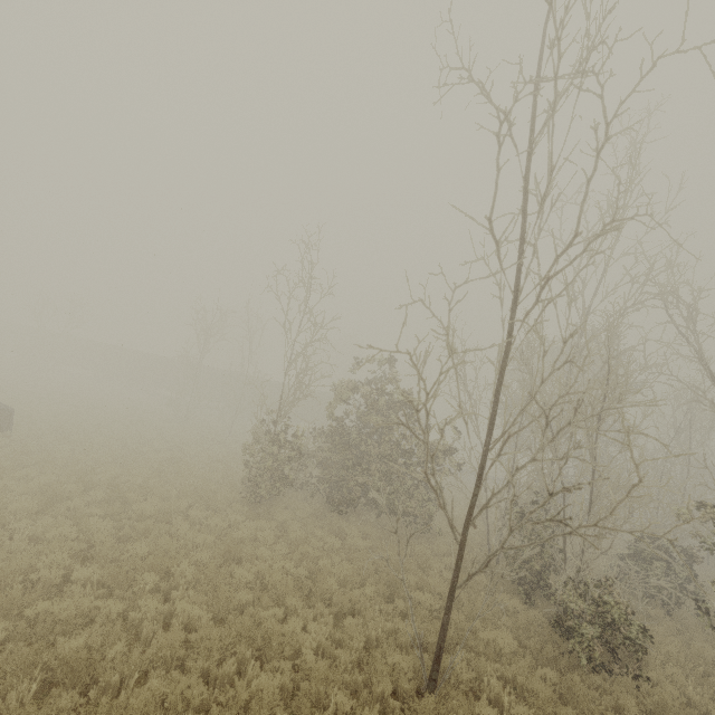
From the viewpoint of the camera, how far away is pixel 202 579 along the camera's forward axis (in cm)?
812

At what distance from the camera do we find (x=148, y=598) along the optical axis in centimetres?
738

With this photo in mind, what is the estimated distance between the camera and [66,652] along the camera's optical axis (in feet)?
17.5

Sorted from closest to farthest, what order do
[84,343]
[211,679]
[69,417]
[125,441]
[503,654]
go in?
[211,679] < [503,654] < [125,441] < [69,417] < [84,343]

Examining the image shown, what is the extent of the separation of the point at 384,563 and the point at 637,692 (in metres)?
6.36

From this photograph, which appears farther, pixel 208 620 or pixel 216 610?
pixel 216 610

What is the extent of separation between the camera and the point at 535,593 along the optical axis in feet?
38.0

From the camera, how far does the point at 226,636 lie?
643cm

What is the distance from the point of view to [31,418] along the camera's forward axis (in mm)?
18828

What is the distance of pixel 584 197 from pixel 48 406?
98.1 feet

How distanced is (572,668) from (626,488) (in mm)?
4369

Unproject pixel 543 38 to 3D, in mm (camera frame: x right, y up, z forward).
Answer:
(3199, 5486, 6148)

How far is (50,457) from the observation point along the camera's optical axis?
44.7 ft

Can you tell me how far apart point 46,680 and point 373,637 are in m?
5.69

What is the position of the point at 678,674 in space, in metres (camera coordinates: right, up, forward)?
(8.13, -8.01, 9.05)

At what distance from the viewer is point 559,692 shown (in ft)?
24.9

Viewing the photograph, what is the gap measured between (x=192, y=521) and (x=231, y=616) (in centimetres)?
494

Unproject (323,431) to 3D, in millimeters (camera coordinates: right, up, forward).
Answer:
(-1620, -3533, 17000)

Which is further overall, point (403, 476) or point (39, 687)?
point (403, 476)

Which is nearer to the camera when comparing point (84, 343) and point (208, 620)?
point (208, 620)

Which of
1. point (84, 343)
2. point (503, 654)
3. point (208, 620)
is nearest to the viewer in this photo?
point (208, 620)
